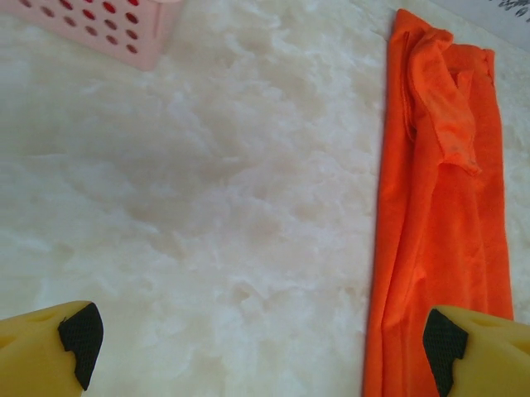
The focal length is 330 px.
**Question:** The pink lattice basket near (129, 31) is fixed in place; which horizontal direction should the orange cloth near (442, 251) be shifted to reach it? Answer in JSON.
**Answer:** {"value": "left"}

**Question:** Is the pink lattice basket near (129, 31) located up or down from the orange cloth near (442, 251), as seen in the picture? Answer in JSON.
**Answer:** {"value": "up"}

